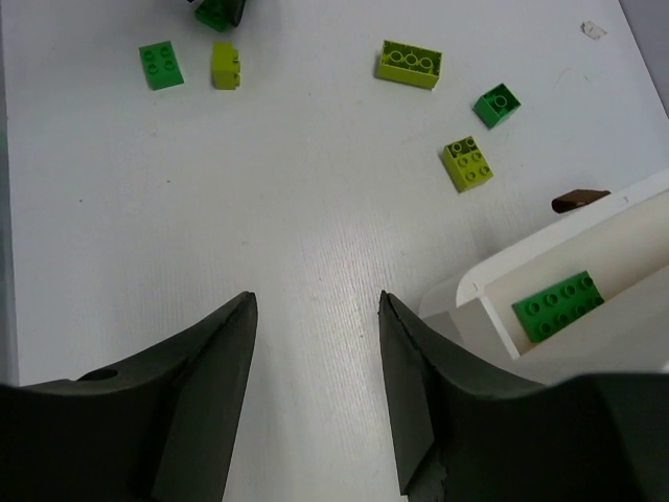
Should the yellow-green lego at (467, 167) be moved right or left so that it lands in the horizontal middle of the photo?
left
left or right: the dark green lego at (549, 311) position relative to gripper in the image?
right
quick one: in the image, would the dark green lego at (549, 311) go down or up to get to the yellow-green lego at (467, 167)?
up
